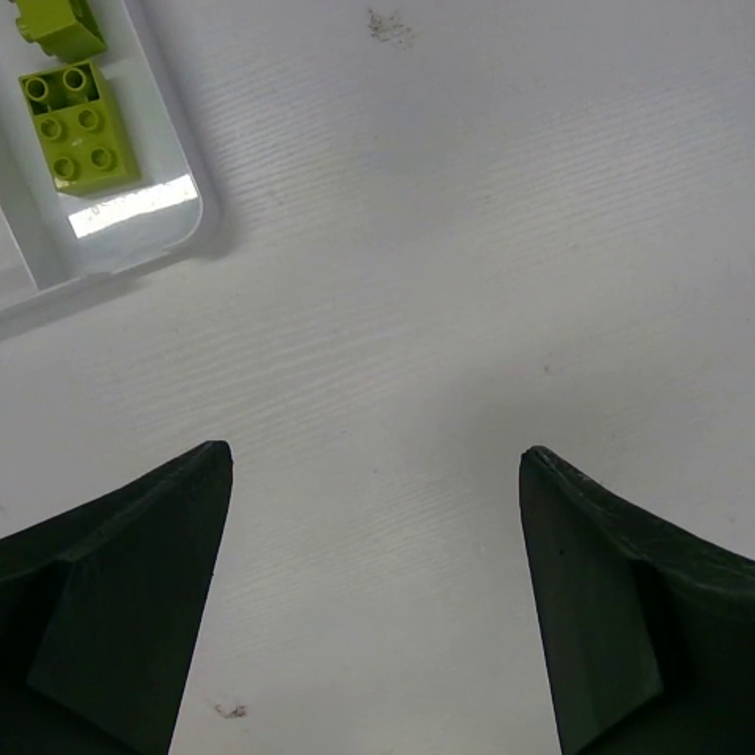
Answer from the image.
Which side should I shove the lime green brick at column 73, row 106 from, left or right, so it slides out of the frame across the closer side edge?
right
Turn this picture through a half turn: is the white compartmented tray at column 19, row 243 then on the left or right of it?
right
